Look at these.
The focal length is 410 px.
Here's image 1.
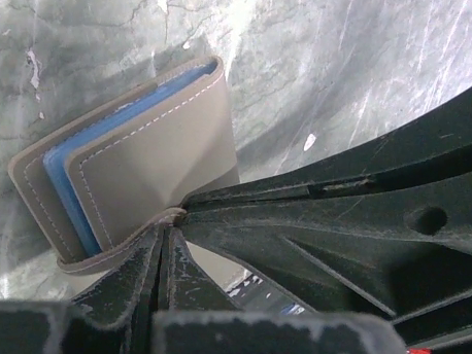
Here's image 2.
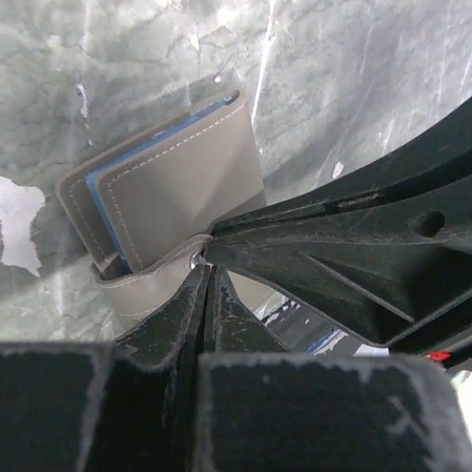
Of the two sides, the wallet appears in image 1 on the left.
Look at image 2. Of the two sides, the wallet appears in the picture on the left.
